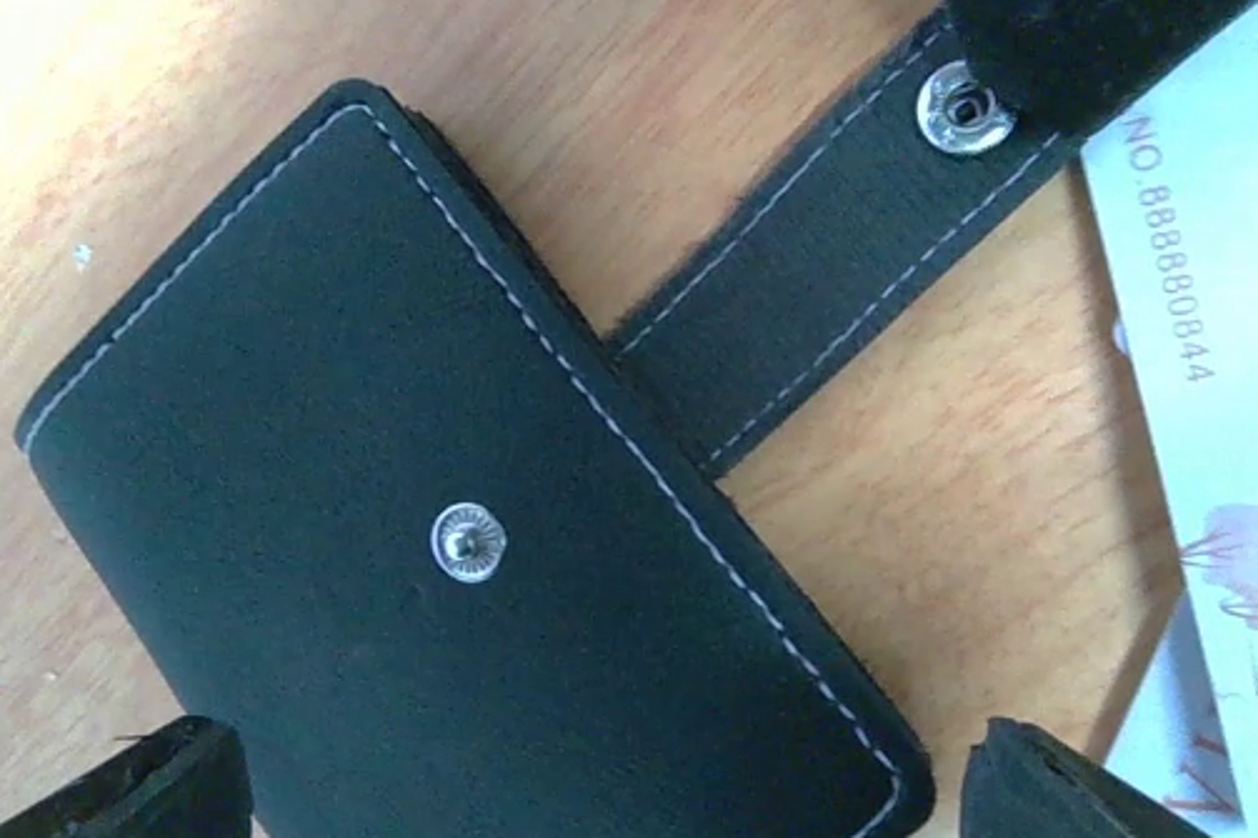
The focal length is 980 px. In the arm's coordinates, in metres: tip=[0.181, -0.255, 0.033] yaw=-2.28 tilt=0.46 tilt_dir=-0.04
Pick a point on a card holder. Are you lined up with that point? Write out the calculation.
Card holder: pixel (566, 746)
Where the gripper would land: (638, 729)
Offset right in the image ≈ -0.009 m
Offset up in the image ≈ -0.004 m
Image right, in the arm's axes = (cos(yaw), sin(yaw)) = (cos(-2.28), sin(-2.28)) = (-0.651, -0.759)
Image up, in the arm's axes = (-sin(yaw), cos(yaw)) = (0.759, -0.651)
Move = offset right × image right + offset up × image up = -0.009 × (-0.651, -0.759) + (-0.004) × (0.759, -0.651) = (0.003, 0.009) m
Goal = tip + move = (0.181, -0.255) + (0.003, 0.009) = (0.184, -0.246) m
Distance to move = √(0.003² + 0.009²) = 0.009 m
Lined up (within 0.02 m)? 0.009 < 0.02, so yes
